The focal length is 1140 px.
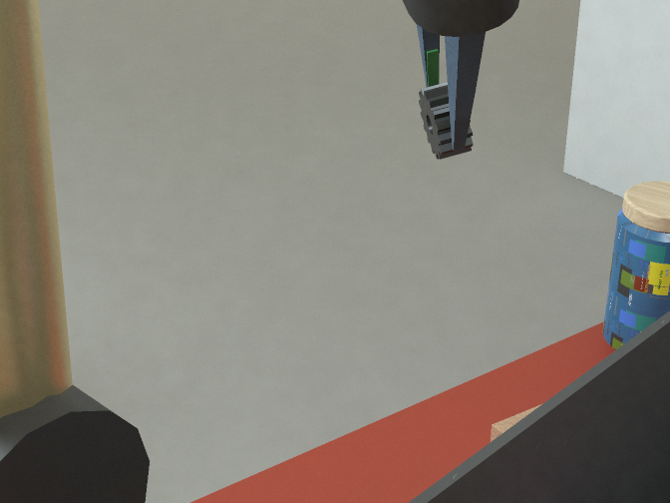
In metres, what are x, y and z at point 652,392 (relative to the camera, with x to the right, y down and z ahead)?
(0.181, 0.080, 0.656)

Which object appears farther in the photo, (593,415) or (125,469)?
(593,415)

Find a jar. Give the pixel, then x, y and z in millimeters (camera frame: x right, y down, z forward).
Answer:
(657, 254), at (243, 3, 868)

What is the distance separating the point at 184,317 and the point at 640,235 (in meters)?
1.62

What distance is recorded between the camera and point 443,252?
2650 millimetres

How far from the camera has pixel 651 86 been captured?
9.015ft

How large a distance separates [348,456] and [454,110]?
0.940ft

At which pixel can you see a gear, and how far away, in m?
(440, 121), 0.673 m

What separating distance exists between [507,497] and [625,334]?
1.256 feet

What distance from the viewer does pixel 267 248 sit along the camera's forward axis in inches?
105.14

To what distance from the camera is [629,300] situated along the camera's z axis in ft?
2.94

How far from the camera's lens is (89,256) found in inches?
103.46

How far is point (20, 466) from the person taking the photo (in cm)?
46.5

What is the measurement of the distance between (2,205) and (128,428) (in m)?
0.12

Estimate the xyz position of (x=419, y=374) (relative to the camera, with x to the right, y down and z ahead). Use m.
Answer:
(0.161, 0.236, 2.196)

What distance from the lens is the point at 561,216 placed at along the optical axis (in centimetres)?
282.8

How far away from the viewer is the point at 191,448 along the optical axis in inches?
78.18
